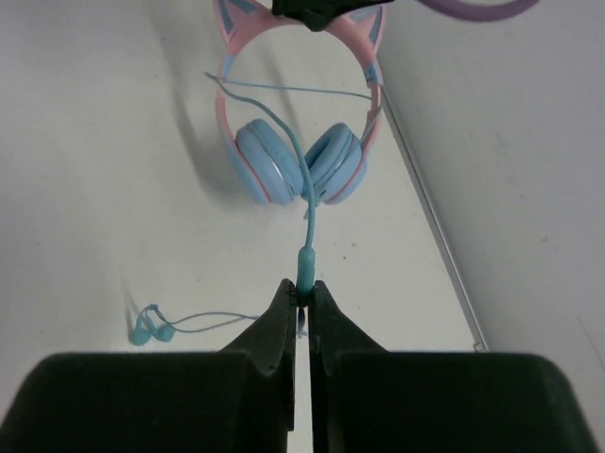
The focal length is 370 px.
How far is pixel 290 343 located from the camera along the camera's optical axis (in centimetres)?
8.3

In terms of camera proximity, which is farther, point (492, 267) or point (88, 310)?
point (492, 267)

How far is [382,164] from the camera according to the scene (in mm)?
605

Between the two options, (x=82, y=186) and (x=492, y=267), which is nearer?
(x=82, y=186)

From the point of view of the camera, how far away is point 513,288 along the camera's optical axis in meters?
0.628

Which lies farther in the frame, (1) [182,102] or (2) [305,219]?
(2) [305,219]

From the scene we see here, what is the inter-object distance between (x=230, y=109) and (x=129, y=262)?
0.226 m

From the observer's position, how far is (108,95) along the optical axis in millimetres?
385

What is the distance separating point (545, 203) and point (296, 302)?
585 mm

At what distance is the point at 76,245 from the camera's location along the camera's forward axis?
1.110 feet

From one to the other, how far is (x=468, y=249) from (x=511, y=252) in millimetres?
74

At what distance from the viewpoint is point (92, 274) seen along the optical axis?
0.341 m

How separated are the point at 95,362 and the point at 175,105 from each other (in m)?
0.441

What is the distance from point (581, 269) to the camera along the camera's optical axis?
0.549m

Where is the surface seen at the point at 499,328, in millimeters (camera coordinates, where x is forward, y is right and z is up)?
(663, 354, -178)

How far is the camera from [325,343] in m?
0.081

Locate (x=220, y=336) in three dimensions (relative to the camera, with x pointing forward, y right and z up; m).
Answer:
(0.393, -0.088, -0.113)
